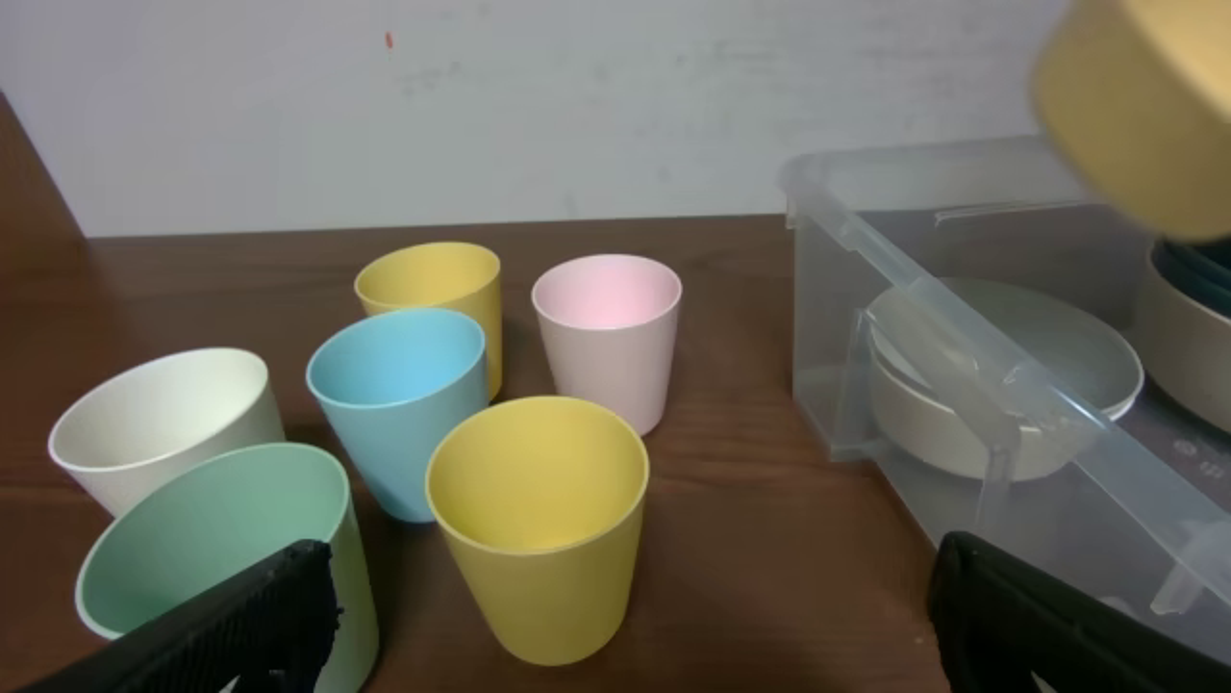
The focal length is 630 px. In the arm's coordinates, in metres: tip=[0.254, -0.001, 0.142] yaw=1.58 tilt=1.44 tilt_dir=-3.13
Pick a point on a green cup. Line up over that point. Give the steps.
Green cup: pixel (262, 499)
Going straight down, the gripper lands: below the picture
Error right in the picture ≈ -0.135 m
Error up in the picture ≈ 0.101 m
Picture right, in the arm's axes = (cos(yaw), sin(yaw)) = (cos(1.58), sin(1.58)) = (-0.009, 1.000)
Picture up, in the arm's axes = (-sin(yaw), cos(yaw)) = (-1.000, -0.009)
Move = error right × picture right + error up × picture up = -0.135 × (-0.009, 1.000) + 0.101 × (-1.000, -0.009) = (-0.100, -0.136) m
New position = tip + move = (0.254, -0.001) + (-0.100, -0.136) = (0.154, -0.137) m
Length of the move = √((-0.100)² + (-0.136)²) = 0.169 m
Already lined up (within 0.02 m)? 0.169 ≥ 0.02, so no
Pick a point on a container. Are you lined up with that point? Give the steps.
Container: pixel (912, 214)
Going straight down, the gripper lands: below the picture
Error right in the picture ≈ 0.157 m
Error up in the picture ≈ 0.263 m
Picture right, in the arm's axes = (cos(yaw), sin(yaw)) = (cos(1.58), sin(1.58)) = (-0.009, 1.000)
Picture up, in the arm's axes = (-sin(yaw), cos(yaw)) = (-1.000, -0.009)
Move = error right × picture right + error up × picture up = 0.157 × (-0.009, 1.000) + 0.263 × (-1.000, -0.009) = (-0.264, 0.155) m
New position = tip + move = (0.254, -0.001) + (-0.264, 0.155) = (-0.010, 0.154) m
Length of the move = √((-0.264)² + 0.155²) = 0.306 m
Lined up (within 0.02 m)? 0.306 ≥ 0.02, so no
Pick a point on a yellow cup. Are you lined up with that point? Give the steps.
Yellow cup: pixel (541, 464)
Going straight down, the gripper lands: below the picture
Error right in the picture ≈ -0.033 m
Error up in the picture ≈ 0.124 m
Picture right, in the arm's axes = (cos(yaw), sin(yaw)) = (cos(1.58), sin(1.58)) = (-0.009, 1.000)
Picture up, in the arm's axes = (-sin(yaw), cos(yaw)) = (-1.000, -0.009)
Move = error right × picture right + error up × picture up = -0.033 × (-0.009, 1.000) + 0.124 × (-1.000, -0.009) = (-0.124, -0.034) m
New position = tip + move = (0.254, -0.001) + (-0.124, -0.034) = (0.130, -0.035) m
Length of the move = √((-0.124)² + (-0.034)²) = 0.129 m
Lined up (within 0.02 m)? 0.129 ≥ 0.02, so no
